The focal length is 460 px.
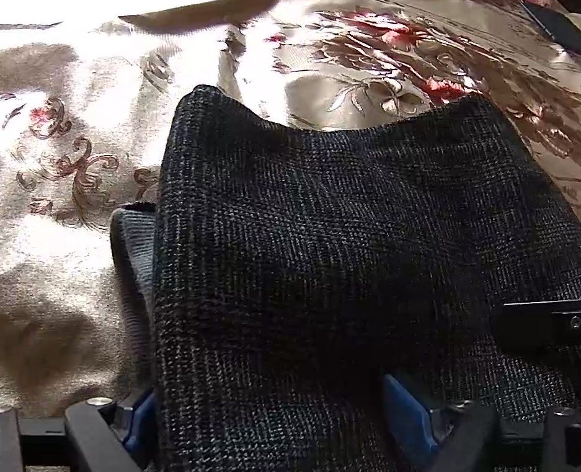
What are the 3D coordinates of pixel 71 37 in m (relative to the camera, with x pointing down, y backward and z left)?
(-0.143, -0.279, 0.153)

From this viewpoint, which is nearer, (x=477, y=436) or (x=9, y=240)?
(x=477, y=436)

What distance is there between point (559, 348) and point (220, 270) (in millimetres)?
130

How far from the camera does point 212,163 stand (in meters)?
0.151

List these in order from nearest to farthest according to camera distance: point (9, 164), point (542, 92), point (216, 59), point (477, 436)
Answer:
point (477, 436)
point (9, 164)
point (216, 59)
point (542, 92)

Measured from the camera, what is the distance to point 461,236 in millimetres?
186

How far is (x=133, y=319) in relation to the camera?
0.531ft

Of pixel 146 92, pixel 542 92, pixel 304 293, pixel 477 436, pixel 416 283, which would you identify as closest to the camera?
pixel 477 436

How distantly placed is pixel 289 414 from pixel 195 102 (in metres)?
0.116

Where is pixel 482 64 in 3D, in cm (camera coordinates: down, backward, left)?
(-19.5, -46.3, -21.6)

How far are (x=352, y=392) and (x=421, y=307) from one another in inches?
1.78

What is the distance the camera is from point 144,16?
0.330 m

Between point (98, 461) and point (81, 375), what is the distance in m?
0.085

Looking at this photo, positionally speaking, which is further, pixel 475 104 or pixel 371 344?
pixel 475 104

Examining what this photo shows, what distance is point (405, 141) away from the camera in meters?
0.210

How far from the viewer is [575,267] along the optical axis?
0.591 ft

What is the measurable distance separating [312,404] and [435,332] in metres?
0.059

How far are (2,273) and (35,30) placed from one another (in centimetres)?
22.9

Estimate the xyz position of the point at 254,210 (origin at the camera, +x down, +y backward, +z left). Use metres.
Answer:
(-0.008, -0.146, 0.011)

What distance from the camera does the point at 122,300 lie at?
0.541ft

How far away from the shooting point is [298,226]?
0.150m

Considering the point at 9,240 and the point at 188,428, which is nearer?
the point at 188,428

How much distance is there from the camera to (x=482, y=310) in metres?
0.168
